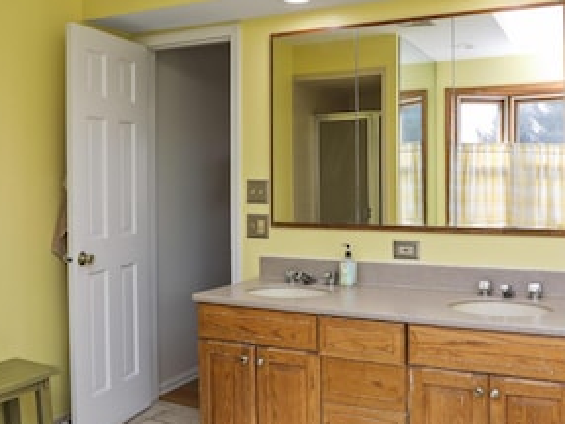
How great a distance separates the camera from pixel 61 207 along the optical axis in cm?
329

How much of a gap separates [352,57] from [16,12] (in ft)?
5.43

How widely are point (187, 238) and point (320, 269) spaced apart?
138 centimetres

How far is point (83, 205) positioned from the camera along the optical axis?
3131 millimetres

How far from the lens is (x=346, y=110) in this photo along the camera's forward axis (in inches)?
117

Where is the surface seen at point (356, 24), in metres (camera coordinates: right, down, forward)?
(0.37, -0.93, 2.93)

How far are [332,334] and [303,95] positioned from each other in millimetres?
1306

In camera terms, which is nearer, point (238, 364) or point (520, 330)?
point (520, 330)

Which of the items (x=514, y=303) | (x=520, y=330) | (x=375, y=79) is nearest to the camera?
(x=520, y=330)

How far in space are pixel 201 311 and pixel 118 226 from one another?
0.91 meters

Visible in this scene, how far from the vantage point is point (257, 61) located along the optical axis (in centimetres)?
322

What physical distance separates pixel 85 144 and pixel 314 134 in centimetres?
115

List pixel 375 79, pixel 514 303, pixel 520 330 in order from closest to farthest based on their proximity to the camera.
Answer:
pixel 520 330, pixel 514 303, pixel 375 79

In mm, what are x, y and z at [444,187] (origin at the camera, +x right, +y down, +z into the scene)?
(763, -116, 2729)

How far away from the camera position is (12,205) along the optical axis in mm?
3092

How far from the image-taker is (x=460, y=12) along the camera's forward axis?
2.67 metres

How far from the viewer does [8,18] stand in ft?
9.98

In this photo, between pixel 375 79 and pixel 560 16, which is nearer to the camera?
pixel 560 16

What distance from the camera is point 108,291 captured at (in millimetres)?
3323

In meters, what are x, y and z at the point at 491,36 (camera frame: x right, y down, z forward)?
(0.95, -0.79, 2.60)

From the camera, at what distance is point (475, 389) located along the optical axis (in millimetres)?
2116

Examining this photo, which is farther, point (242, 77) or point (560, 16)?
point (242, 77)

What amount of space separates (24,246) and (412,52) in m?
2.14
